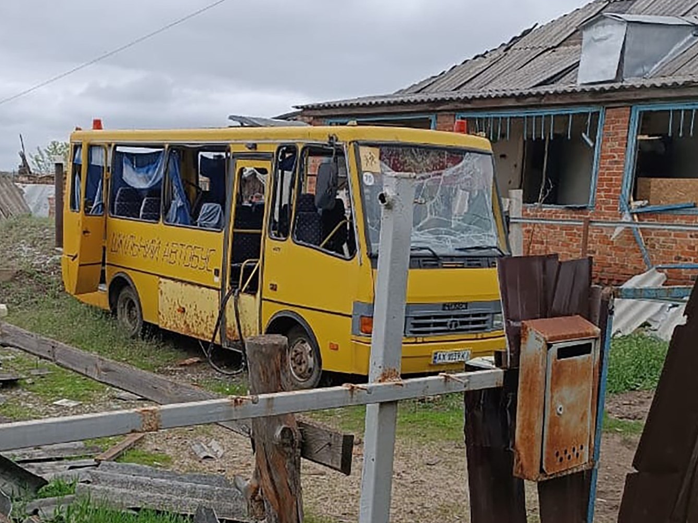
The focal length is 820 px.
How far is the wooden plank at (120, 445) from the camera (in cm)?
618.8
